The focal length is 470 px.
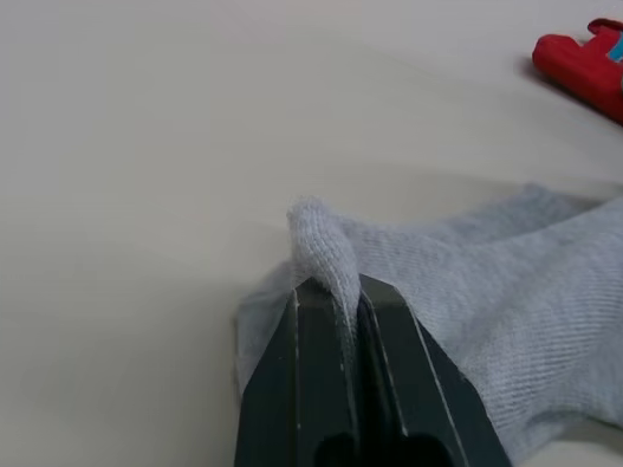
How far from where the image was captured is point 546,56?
330 mm

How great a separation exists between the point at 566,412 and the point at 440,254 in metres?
0.050

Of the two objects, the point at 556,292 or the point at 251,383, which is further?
the point at 556,292

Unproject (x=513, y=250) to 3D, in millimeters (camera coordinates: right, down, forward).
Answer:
(59, 5, 139)

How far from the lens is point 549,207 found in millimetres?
175

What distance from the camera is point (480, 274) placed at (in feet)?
0.412

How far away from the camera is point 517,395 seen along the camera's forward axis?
3.89 inches

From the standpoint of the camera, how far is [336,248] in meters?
0.084

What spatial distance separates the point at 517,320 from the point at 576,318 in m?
0.019

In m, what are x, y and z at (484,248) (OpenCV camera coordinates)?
(0.050, 0.005, 0.137)

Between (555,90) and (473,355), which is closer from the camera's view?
(473,355)

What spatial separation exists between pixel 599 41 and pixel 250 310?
360 millimetres

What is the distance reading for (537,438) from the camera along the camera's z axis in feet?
0.371

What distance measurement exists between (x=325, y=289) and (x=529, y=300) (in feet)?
0.211

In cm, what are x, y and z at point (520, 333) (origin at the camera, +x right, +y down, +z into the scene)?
(4.7, 2.3, 10.7)

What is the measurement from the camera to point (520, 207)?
0.563ft

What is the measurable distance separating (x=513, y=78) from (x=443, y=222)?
0.698 ft

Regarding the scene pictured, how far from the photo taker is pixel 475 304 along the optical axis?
0.385 ft

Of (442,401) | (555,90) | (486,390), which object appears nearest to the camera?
(442,401)

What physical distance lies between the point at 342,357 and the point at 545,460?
8.5 centimetres

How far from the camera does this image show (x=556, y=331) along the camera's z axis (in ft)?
0.368

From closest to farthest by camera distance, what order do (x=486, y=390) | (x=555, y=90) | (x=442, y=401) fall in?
(x=442, y=401) → (x=486, y=390) → (x=555, y=90)

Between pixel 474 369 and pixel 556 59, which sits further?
pixel 556 59
